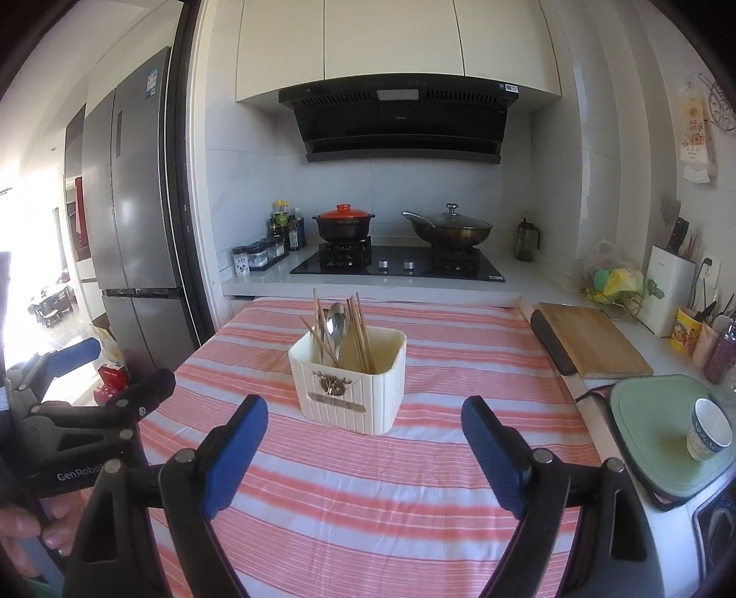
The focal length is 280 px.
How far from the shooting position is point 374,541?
0.852 feet

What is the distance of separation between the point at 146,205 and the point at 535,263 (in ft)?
5.48

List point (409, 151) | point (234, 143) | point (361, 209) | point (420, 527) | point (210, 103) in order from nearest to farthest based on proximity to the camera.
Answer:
point (420, 527), point (210, 103), point (234, 143), point (409, 151), point (361, 209)

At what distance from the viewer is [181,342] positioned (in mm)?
1063

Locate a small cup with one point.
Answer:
[709,430]

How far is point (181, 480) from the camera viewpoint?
62mm

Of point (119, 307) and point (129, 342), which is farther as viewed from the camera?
point (129, 342)

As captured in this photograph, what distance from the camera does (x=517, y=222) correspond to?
1.18 metres

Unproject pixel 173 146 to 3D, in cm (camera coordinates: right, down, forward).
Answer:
(-63.9, -58.1, 66.2)

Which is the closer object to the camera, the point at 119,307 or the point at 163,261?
the point at 163,261

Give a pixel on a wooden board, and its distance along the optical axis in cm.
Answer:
[594, 341], 47.6 cm

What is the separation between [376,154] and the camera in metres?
1.11

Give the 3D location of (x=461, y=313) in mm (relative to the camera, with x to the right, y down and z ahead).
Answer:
(283, -12, 780)

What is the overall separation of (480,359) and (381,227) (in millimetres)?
947

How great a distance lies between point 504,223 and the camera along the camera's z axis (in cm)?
120.0

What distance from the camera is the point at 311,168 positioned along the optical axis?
4.145 ft

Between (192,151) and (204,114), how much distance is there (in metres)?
0.15

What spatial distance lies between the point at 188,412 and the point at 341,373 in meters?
0.33

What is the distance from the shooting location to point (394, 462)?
0.37 metres
